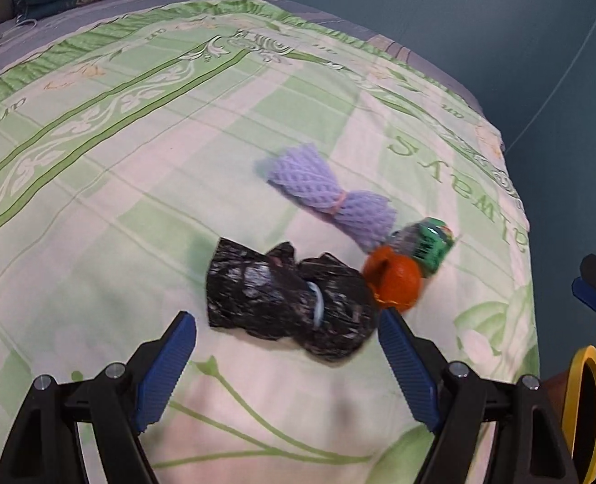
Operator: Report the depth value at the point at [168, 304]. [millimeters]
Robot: 174 millimetres
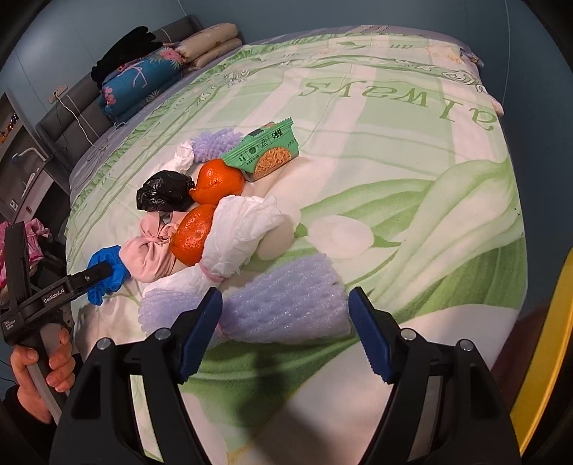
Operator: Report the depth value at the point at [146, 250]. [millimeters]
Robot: 176 millimetres
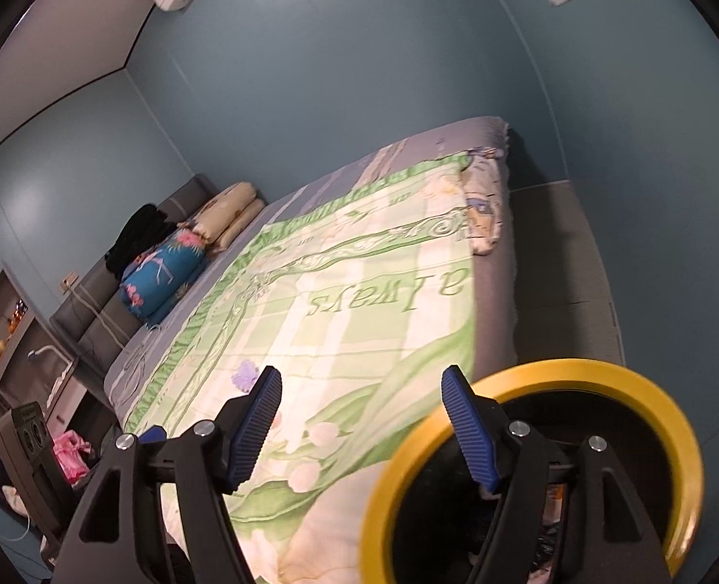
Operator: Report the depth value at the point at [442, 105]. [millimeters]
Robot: 1253 millimetres
